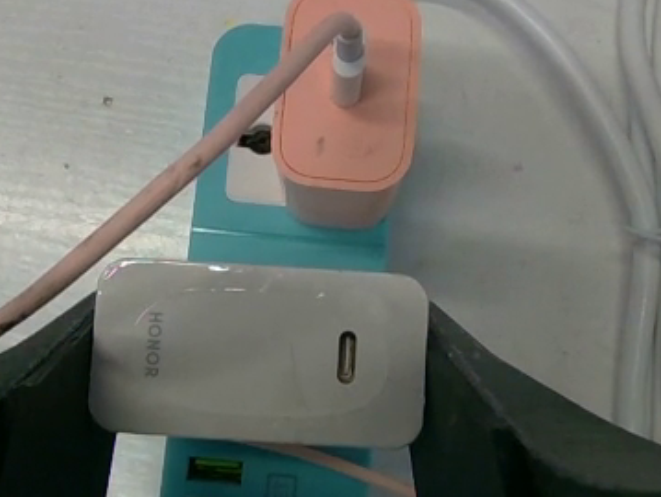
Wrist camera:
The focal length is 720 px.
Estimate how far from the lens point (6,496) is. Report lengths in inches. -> Depth: 3.3 inches.
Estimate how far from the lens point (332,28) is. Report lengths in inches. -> Depth: 4.9 inches.
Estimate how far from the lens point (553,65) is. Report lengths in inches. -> Depth: 8.7 inches.
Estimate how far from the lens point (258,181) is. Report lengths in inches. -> Depth: 7.1 inches.
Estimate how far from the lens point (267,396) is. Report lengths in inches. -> Depth: 4.6 inches.
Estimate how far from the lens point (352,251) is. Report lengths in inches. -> Depth: 7.0 inches.
